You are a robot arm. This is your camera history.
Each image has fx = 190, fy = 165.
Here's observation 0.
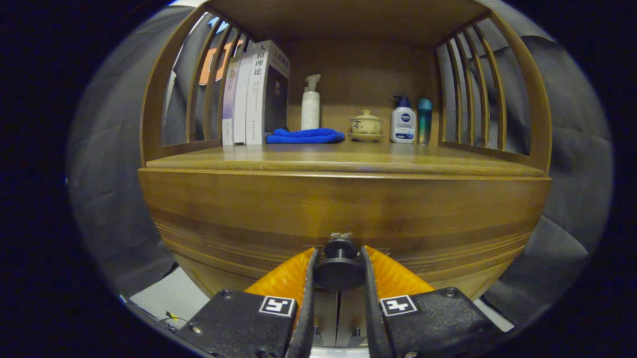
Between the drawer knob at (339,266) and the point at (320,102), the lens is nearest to the drawer knob at (339,266).
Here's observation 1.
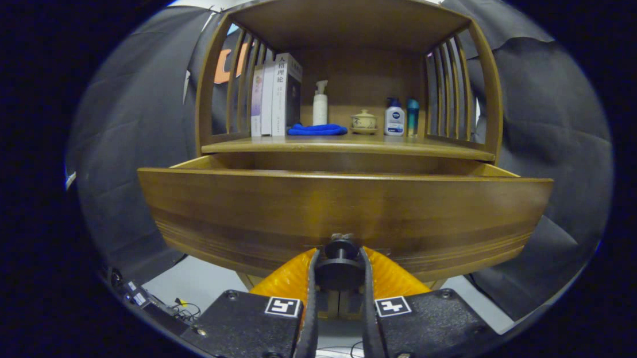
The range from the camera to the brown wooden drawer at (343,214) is 143 mm.
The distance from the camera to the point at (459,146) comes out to 286 mm.
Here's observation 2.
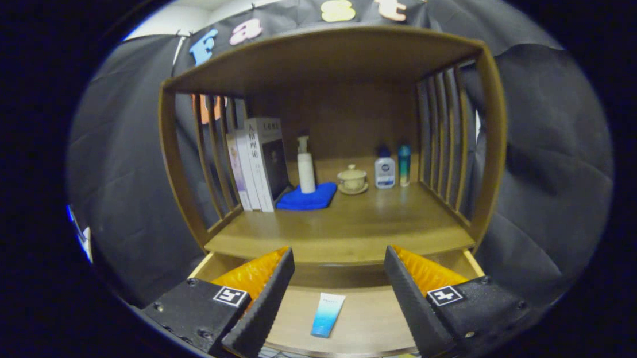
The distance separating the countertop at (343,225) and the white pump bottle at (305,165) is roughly 242 mm.
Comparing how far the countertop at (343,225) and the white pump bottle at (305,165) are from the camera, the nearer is the countertop.
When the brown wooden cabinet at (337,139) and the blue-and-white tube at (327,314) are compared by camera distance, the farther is the brown wooden cabinet.
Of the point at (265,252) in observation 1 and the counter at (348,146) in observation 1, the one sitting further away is the counter at (348,146) in observation 1.
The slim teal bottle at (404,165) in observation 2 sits 505 mm from the camera.
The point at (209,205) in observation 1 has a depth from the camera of 163 mm.
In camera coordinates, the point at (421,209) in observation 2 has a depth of 366 mm.
